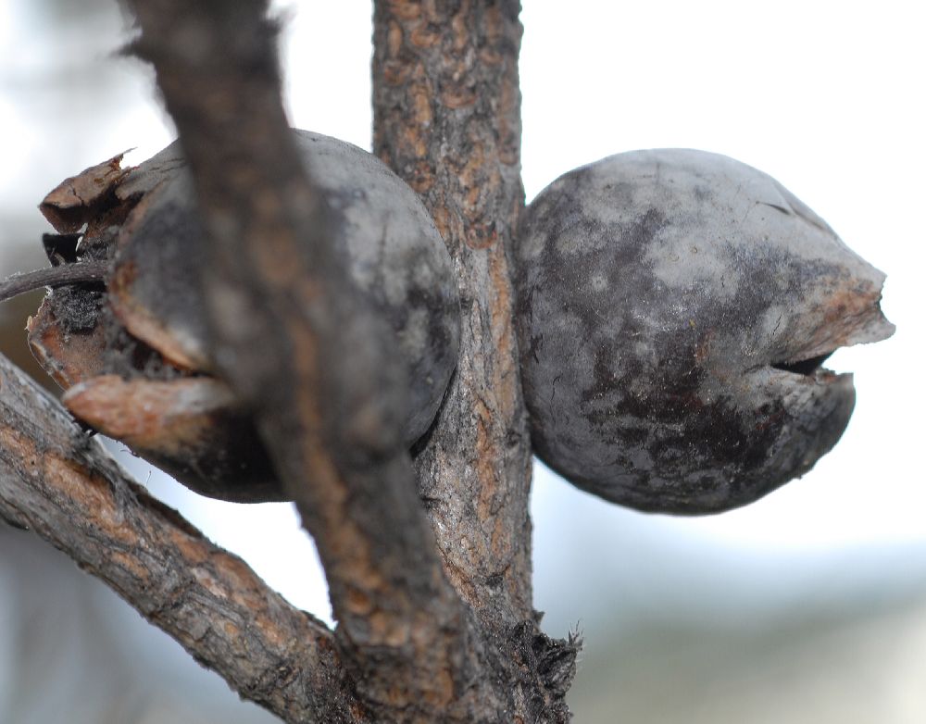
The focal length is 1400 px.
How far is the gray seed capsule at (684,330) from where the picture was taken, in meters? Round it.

Maybe 0.05 m.

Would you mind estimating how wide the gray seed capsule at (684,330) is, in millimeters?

Somewhere near 13 mm.

